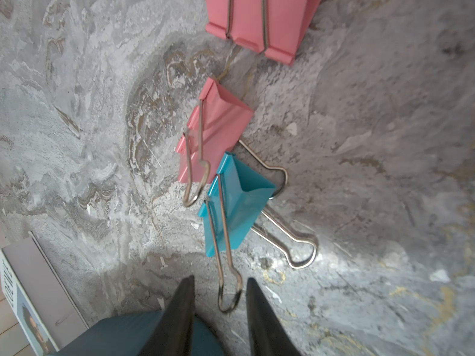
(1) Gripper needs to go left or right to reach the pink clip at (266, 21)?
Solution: right
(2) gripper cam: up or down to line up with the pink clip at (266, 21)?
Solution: up
